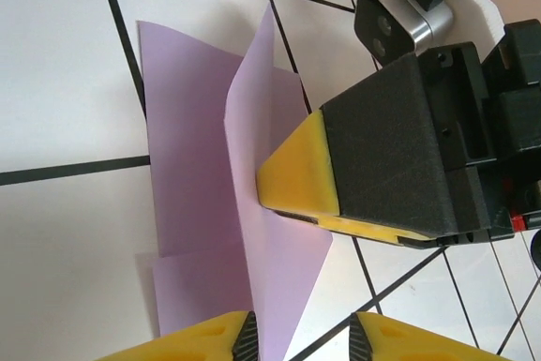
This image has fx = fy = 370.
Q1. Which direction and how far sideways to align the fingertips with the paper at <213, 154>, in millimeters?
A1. left by 40 millimeters

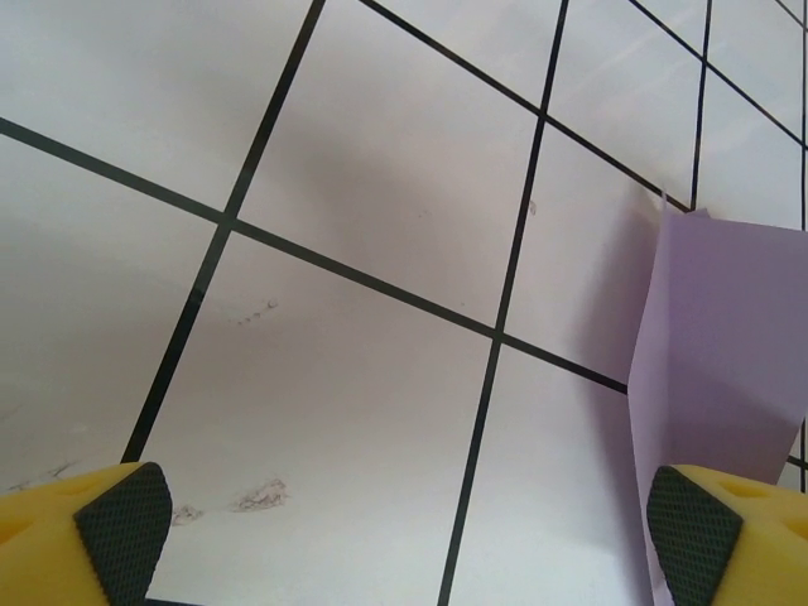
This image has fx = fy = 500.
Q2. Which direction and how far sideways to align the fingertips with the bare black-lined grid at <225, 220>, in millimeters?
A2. left by 53 millimeters

